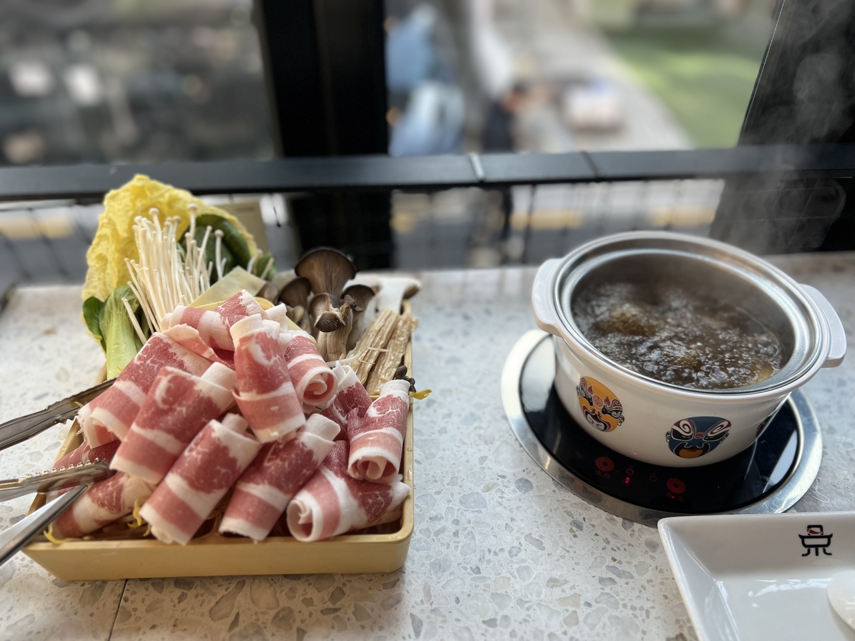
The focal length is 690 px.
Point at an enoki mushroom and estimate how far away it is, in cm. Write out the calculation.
Location: (167, 266)
Edges: (158, 331), (172, 218)
Apparent size = sqrt((172 - 158)^2 + (331 - 218)^2) = 114 px
Actual size: about 8.4 cm
Distance = focal length * actual size / apparent size = 690 * 8.4 / 114 = 50.8 cm
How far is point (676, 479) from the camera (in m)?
0.467
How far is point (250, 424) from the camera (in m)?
0.385
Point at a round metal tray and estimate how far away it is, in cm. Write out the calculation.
Location: (640, 512)
Edges: (507, 417), (812, 481)
Apparent size = sqrt((812 - 507)^2 + (481 - 417)^2) = 312 px
Actual size: about 22.0 cm
Distance = focal length * actual size / apparent size = 690 * 22.0 / 312 = 48.7 cm
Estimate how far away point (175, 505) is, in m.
0.375
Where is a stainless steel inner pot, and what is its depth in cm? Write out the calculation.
Location: (703, 278)
Edges: (564, 263), (821, 327)
Apparent size = sqrt((821 - 564)^2 + (327 - 263)^2) = 265 px
Actual size: about 19.6 cm
Distance = focal length * actual size / apparent size = 690 * 19.6 / 265 = 51.0 cm
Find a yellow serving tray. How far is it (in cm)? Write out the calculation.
Location: (228, 549)
Edges: (33, 560), (409, 536)
Apparent size = sqrt((409 - 33)^2 + (560 - 536)^2) = 377 px
Actual size: about 21.9 cm
Distance = focal length * actual size / apparent size = 690 * 21.9 / 377 = 40.1 cm
